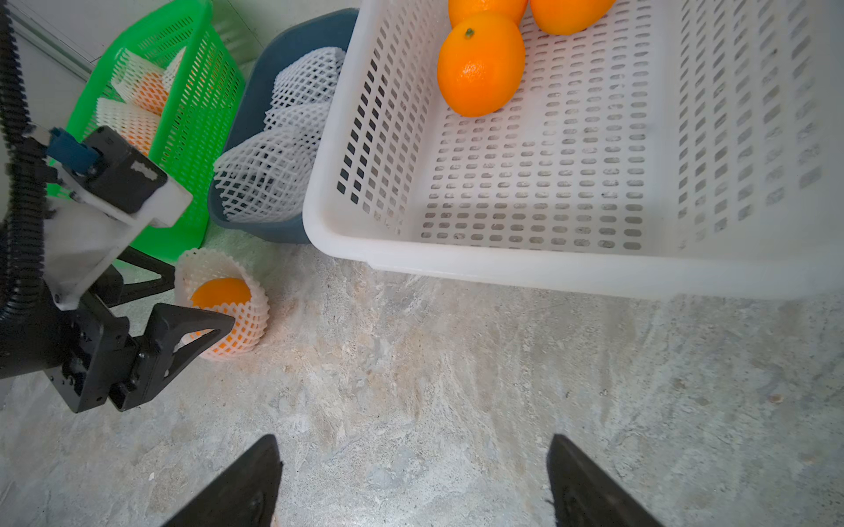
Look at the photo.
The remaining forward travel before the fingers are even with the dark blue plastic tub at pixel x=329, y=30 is 36.5 centimeters.
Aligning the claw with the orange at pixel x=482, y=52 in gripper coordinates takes 5.7 centimeters to the right and 13.5 centimeters up.
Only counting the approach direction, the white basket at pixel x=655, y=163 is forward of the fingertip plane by 17.5 centimeters.
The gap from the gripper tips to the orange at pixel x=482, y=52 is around 27.6 centimeters.
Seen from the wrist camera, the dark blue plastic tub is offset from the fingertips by 9.5 centimeters to the left.
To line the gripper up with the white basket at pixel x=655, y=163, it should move 18.4 centimeters to the right and 6.1 centimeters up.
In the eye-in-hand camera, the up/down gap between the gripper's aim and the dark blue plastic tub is 17.6 centimeters up.
